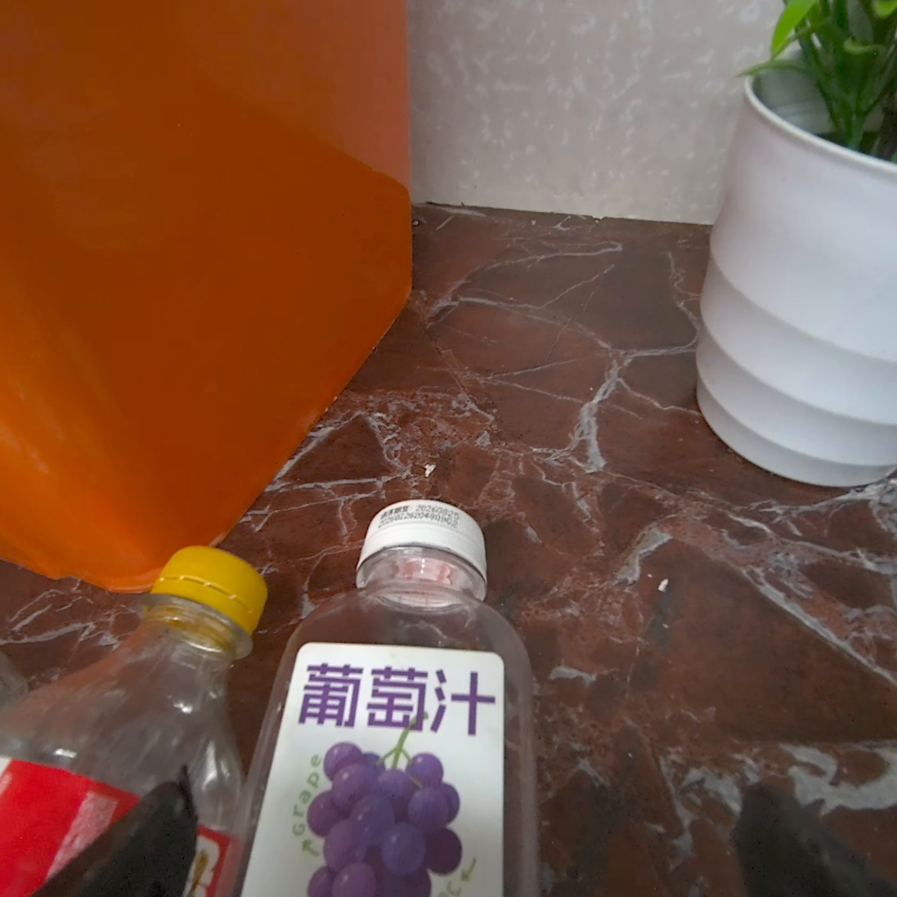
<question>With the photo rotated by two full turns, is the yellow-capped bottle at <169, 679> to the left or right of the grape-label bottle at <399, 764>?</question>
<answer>left</answer>
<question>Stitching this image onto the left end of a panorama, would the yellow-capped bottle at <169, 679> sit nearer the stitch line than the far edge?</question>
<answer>no</answer>
